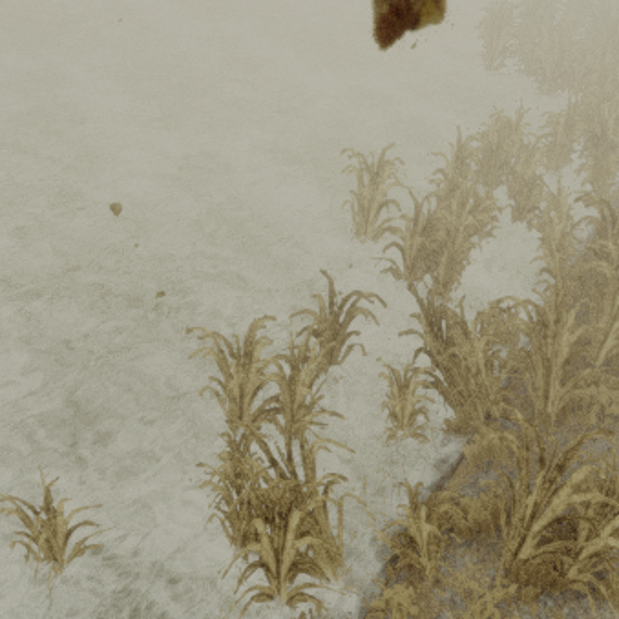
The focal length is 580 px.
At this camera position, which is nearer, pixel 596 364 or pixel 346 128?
pixel 596 364

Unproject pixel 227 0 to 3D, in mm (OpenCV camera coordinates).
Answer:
(-2750, -10438, 18794)

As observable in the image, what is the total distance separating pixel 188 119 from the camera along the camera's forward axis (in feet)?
41.2

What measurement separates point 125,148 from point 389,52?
9.16 m

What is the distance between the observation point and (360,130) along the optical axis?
1276cm

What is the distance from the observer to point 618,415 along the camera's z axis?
6.60 meters

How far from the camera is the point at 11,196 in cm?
1006

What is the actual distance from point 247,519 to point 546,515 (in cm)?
237

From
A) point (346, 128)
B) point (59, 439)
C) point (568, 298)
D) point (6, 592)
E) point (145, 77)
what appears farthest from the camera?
point (145, 77)

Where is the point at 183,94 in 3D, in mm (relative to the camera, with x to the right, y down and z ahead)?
(-2883, -5077, 13458)

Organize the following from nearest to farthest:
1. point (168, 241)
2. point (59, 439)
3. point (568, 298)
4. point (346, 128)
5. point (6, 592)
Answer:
point (6, 592), point (59, 439), point (568, 298), point (168, 241), point (346, 128)

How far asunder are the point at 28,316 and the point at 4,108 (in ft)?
20.8

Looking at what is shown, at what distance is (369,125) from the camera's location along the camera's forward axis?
12988mm

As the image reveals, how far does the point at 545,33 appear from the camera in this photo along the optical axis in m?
15.3

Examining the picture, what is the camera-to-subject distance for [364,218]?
8940mm

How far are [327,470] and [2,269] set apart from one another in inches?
213

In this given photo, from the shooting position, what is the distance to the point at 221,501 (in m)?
6.42

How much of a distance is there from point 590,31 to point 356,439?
15.9m

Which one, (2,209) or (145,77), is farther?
(145,77)

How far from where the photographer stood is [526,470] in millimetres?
4588

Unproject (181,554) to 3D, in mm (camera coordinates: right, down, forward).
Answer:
(-1117, 2180, 6046)

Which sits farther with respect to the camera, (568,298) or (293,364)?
(568,298)

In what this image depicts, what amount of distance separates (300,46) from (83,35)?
5.78 metres
